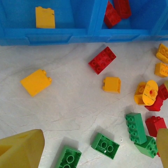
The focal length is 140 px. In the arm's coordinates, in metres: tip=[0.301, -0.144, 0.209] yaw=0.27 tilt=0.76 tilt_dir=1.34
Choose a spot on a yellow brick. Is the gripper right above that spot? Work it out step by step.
Yellow brick: at (36, 82)
Spot straight below the gripper: (58, 120)
Error right in the picture ~ -0.044 m
Error up in the picture ~ 0.064 m
Picture right, in the arm's axes = (cos(yaw), sin(yaw)) = (cos(0.27), sin(0.27)) = (0.964, 0.267)
Picture up, in the arm's axes = (-sin(yaw), cos(yaw)) = (-0.267, 0.964)
Move = error right * picture right + error up * picture up = -0.044 * (0.964, 0.267) + 0.064 * (-0.267, 0.964) = (-0.060, 0.050) m
Target = tip + move = (0.301, -0.144) + (-0.060, 0.050) = (0.241, -0.094) m
Distance to move = sqrt((-0.060)**2 + 0.050**2) = 0.078 m
Lined up (within 0.02 m)? 0.078 >= 0.02, so no
